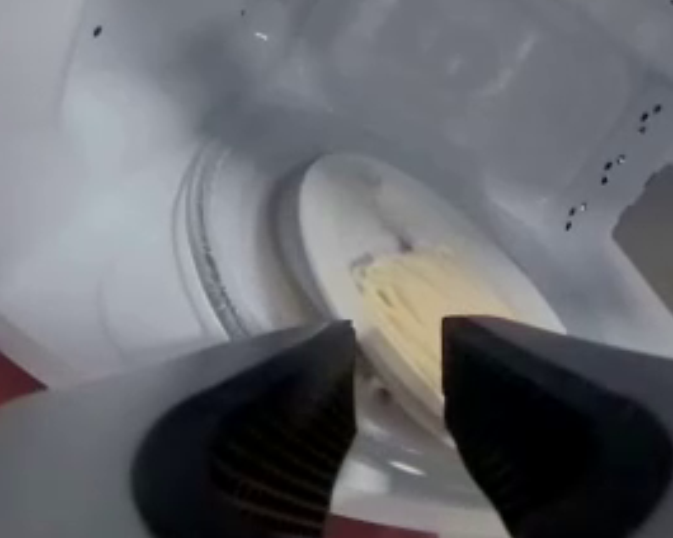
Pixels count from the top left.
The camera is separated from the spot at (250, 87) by 23.1 cm.
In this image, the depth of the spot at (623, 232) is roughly 23.1 cm.
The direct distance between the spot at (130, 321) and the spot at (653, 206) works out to 29.2 cm.
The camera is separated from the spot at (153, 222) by 13.8 cm.
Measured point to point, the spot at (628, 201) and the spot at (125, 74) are 31.5 cm apart.
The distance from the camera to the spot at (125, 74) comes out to 12.4 cm.
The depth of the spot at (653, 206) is 20.8 cm.
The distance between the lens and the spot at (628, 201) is 23.3 cm.
